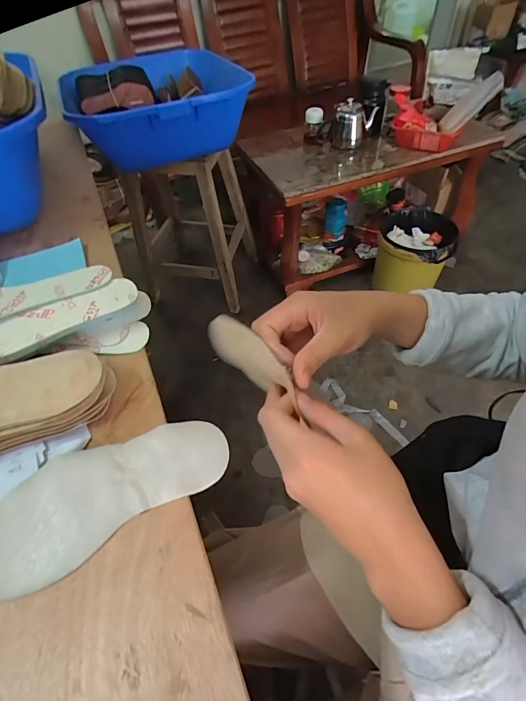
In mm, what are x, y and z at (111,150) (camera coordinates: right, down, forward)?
(-412, -543, 947)

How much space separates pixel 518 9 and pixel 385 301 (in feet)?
7.091

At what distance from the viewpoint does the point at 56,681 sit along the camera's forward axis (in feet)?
0.800

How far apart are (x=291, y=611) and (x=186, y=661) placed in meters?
0.186

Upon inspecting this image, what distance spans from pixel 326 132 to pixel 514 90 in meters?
1.281

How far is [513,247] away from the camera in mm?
1574

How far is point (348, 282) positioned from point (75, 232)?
3.614ft

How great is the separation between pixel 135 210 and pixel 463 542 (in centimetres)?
137.3

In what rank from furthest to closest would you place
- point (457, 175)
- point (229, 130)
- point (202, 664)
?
point (457, 175), point (229, 130), point (202, 664)

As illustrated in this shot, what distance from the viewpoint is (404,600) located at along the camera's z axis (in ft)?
0.676

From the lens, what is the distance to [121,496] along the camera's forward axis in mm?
319

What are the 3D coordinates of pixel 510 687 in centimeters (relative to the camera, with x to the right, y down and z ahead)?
(12.3, 16.7, 17.3)

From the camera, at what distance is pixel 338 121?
118.3 centimetres

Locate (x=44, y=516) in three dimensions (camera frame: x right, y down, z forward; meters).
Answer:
(-0.193, 0.147, 0.308)

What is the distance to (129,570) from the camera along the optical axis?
0.286 meters

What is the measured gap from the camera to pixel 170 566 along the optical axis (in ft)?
0.938

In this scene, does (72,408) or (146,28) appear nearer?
(72,408)

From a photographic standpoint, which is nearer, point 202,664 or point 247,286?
point 202,664

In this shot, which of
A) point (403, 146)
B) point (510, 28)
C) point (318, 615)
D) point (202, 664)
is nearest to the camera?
point (202, 664)

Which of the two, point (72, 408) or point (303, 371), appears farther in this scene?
point (72, 408)

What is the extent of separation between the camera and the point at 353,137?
3.968ft

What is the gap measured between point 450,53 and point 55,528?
1518 millimetres

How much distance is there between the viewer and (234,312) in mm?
1411
